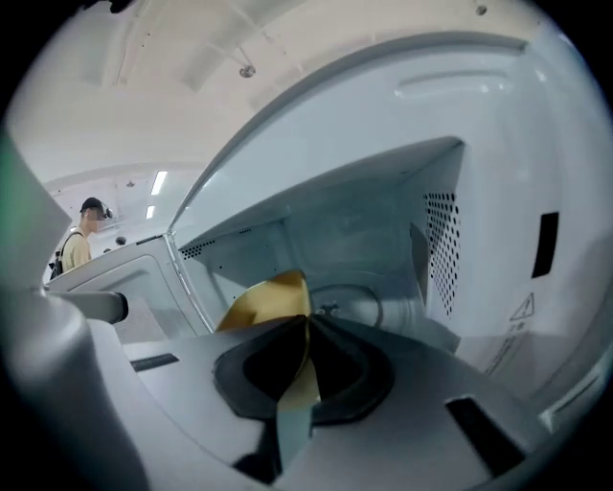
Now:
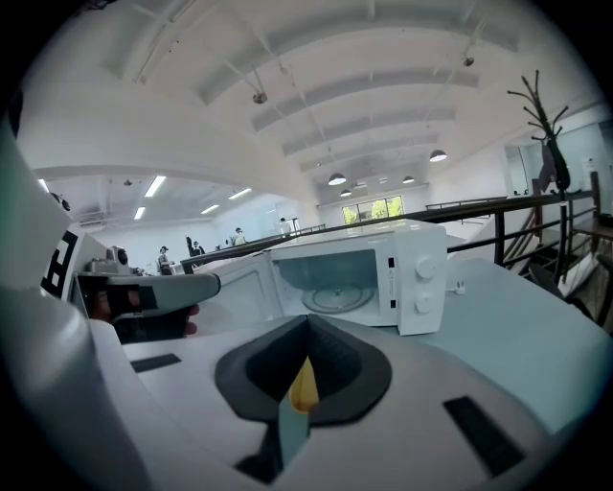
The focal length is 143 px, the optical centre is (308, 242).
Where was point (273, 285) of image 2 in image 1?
[190, 295]
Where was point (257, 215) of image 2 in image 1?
hidden
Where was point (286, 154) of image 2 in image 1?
hidden
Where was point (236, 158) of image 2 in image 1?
hidden
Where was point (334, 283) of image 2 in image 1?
[330, 283]
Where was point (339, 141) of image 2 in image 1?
hidden
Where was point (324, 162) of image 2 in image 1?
hidden
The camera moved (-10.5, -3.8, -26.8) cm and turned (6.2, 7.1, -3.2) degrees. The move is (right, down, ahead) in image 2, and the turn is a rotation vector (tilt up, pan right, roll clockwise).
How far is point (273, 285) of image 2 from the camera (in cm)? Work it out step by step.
In image 1: (190, 295)
Lens distortion: too large to triangulate
Estimated depth: about 41.4 cm
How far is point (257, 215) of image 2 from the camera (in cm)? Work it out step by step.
In image 1: hidden, so can't triangulate
Estimated depth: about 555.3 cm
